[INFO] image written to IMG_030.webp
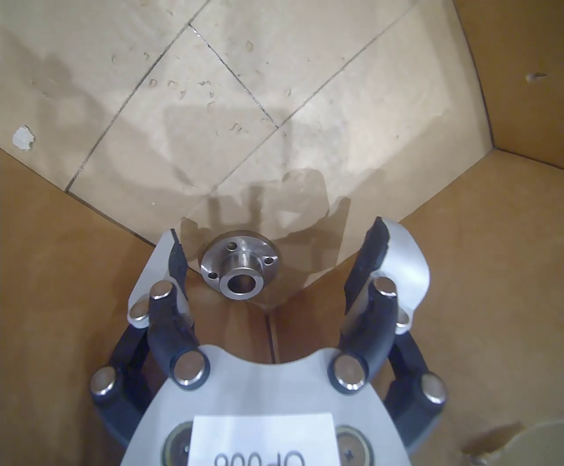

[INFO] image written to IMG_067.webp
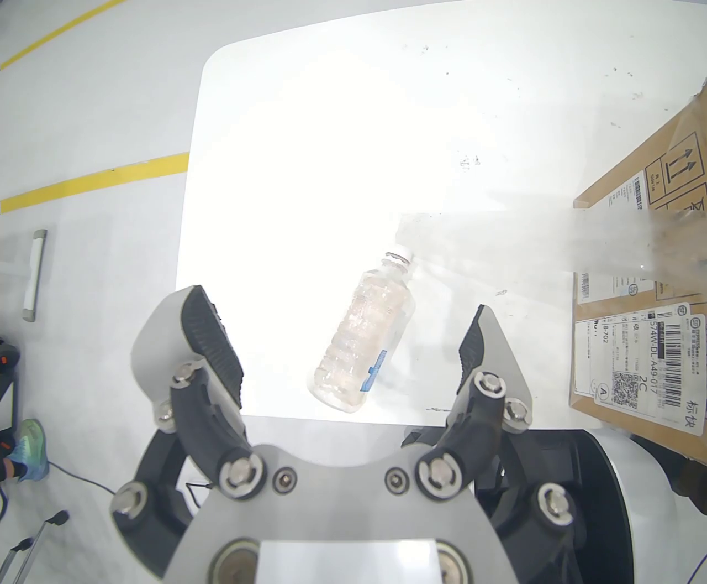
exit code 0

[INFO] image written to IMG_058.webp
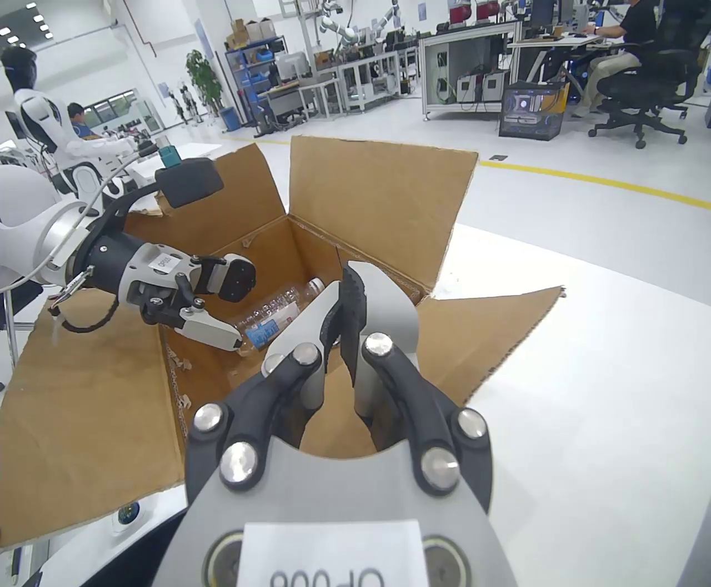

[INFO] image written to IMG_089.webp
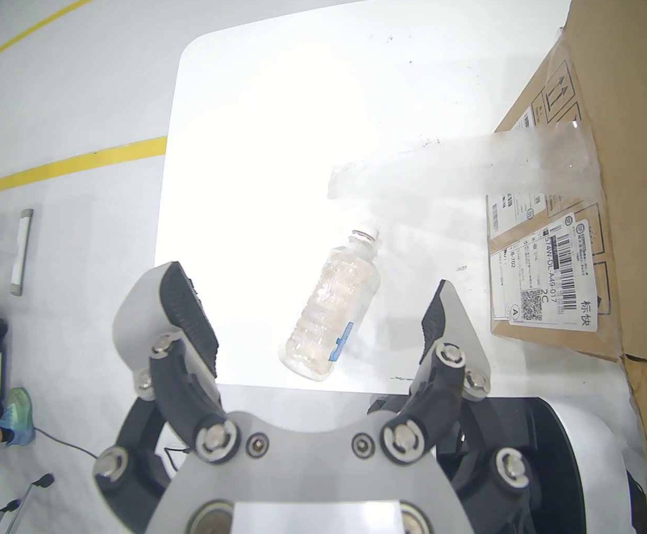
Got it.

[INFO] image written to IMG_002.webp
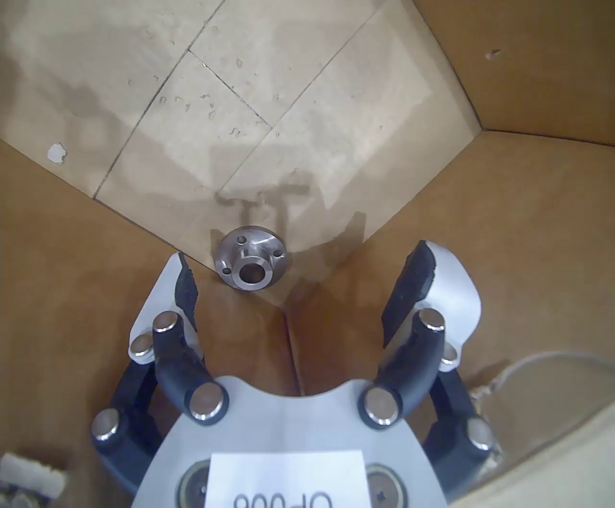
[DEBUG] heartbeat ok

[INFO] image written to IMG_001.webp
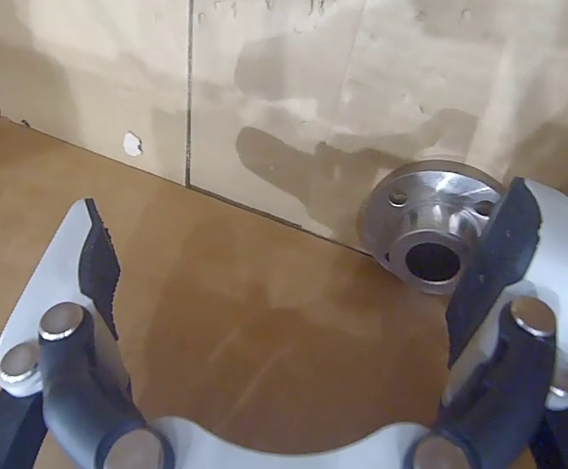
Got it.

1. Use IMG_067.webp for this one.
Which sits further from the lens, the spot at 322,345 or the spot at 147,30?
I think the spot at 147,30.
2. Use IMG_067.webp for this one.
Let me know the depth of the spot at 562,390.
27.2 cm, roughly.
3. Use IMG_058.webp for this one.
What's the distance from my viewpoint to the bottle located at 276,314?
Maybe 43.6 cm.
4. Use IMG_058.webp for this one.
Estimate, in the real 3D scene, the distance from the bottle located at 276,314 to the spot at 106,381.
It comes to 23.4 cm.
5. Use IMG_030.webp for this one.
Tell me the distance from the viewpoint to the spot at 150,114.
11.9 cm, roughly.
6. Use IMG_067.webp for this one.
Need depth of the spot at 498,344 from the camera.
It's roughly 10.1 cm from the lens.
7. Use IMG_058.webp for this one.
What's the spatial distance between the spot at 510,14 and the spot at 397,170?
It's about 429.0 cm.
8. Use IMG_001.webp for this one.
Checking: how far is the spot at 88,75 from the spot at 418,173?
roughly 15.0 cm
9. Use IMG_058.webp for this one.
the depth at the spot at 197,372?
31.1 cm, roughly.
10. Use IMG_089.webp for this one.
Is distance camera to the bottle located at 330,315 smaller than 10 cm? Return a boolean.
false
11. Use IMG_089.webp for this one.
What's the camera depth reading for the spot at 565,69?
16.8 cm.
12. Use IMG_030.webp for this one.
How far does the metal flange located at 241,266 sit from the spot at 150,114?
I'd say 11.4 cm.
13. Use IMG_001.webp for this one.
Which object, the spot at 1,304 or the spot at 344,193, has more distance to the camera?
Farther: the spot at 344,193
